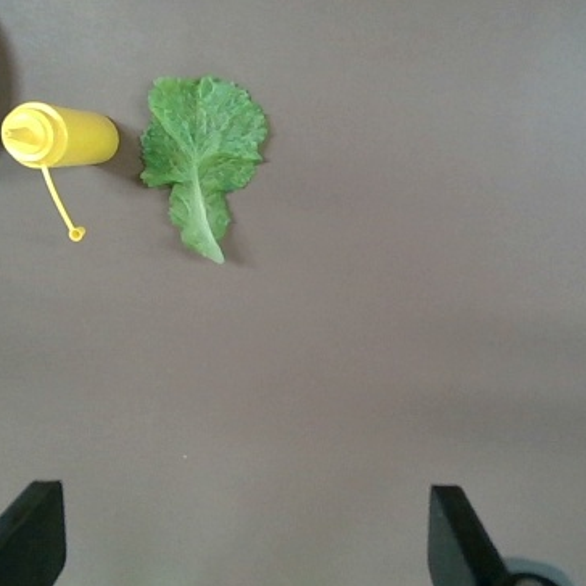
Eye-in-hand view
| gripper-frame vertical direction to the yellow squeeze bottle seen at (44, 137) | up |
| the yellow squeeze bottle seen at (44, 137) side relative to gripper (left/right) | left |
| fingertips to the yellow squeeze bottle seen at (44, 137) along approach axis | 0.300 metres |
